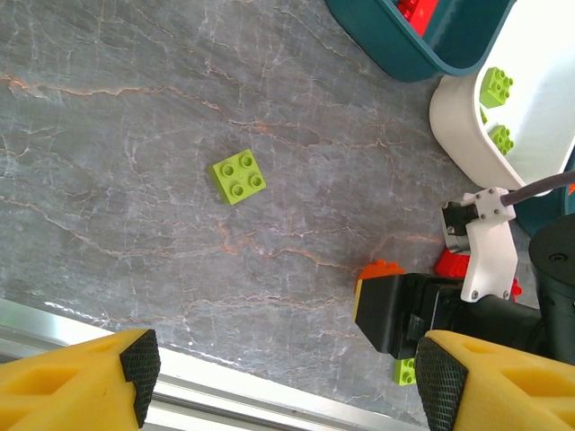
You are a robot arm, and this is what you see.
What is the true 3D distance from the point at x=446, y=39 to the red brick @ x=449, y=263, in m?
roughly 0.237 meters
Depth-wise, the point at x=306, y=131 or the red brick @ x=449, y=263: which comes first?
the point at x=306, y=131
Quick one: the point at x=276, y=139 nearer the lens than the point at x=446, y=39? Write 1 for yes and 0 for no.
1
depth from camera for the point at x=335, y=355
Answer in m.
roughly 0.329 meters
